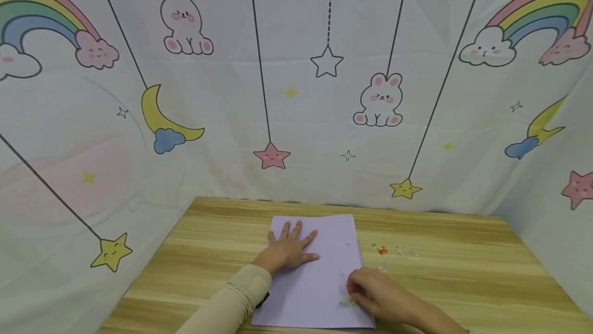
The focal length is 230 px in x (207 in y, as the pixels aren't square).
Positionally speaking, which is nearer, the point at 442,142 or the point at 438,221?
the point at 442,142

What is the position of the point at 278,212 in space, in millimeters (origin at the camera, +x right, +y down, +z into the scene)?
(-70, 164, 724)

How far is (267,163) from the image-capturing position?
0.665 m

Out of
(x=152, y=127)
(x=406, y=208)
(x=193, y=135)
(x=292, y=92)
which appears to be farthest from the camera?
(x=406, y=208)

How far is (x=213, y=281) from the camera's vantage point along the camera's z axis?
1.783 feet

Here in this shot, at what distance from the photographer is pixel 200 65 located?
52.3 cm

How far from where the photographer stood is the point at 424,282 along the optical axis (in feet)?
1.736

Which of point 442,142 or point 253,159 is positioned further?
point 253,159

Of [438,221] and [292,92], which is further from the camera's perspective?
[438,221]

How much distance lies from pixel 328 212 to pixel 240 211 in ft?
0.927

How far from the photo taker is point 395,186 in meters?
0.684

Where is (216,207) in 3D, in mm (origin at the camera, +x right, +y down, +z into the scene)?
(-276, 147, 743)

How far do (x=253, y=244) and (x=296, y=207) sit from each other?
193 millimetres

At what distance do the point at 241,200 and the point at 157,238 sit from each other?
26.1 centimetres

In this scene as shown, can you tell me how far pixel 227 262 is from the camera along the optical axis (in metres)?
0.583

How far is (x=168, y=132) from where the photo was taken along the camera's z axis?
625mm

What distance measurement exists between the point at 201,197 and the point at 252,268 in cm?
43.3

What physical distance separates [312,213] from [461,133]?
0.465 metres

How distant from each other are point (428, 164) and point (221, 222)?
62.1 centimetres

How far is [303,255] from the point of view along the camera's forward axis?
0.559 metres

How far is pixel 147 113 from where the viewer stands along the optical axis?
559 mm

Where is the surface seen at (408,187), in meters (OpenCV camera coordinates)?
(0.322, 0.069, 0.677)

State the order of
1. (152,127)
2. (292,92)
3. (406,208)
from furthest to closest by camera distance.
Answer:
(406,208)
(152,127)
(292,92)
